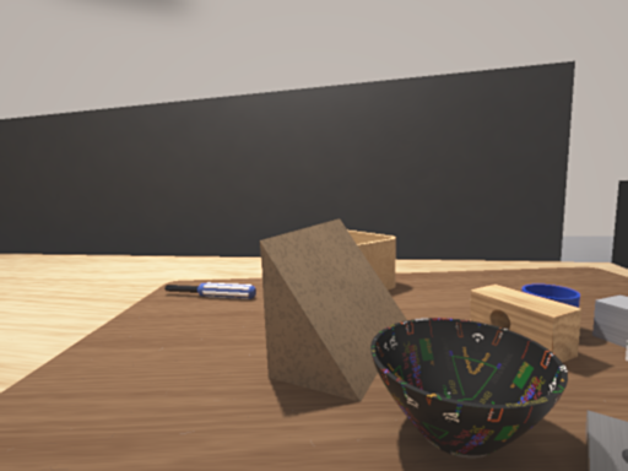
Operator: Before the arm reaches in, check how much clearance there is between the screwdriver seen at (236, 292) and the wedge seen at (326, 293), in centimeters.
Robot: 11.1
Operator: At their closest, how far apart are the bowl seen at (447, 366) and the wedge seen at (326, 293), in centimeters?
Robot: 2.9
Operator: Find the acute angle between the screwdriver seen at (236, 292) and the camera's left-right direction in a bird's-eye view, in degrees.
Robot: 15
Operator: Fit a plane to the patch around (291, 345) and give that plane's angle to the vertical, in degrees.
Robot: 0
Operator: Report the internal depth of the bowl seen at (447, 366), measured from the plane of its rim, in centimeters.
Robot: 3.8
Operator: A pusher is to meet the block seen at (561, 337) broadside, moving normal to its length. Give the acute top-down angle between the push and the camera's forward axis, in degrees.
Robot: 66
